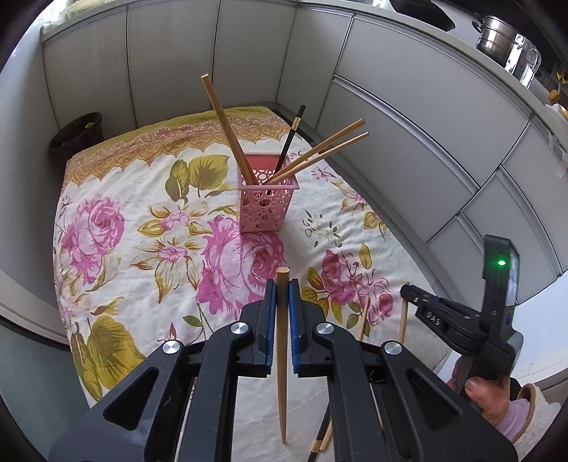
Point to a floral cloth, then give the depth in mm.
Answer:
(149, 248), 285 mm

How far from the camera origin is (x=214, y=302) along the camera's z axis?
0.267 m

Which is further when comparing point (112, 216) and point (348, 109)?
point (348, 109)

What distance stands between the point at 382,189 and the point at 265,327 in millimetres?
868

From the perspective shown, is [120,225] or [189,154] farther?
[189,154]

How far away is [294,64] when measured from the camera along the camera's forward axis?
892mm

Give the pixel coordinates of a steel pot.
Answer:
(497, 36)

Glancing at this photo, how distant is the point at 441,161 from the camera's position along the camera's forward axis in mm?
550

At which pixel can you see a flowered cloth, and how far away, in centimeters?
(141, 231), 29.7 centimeters

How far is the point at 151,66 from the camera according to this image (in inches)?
23.72

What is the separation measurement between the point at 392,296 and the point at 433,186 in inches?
20.32

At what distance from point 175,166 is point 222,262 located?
23.4 centimetres

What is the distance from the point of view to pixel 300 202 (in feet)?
1.306

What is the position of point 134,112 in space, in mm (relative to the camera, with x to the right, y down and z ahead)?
(-697, -557, 725)

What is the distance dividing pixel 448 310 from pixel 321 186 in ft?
1.092

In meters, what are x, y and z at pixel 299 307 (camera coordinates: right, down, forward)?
(0.007, 0.033, 0.094)

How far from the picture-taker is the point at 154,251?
28.6 cm

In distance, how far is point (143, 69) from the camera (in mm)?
587

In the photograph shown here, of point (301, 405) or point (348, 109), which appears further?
point (348, 109)

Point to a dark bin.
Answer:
(76,133)

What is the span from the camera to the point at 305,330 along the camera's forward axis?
8.0cm
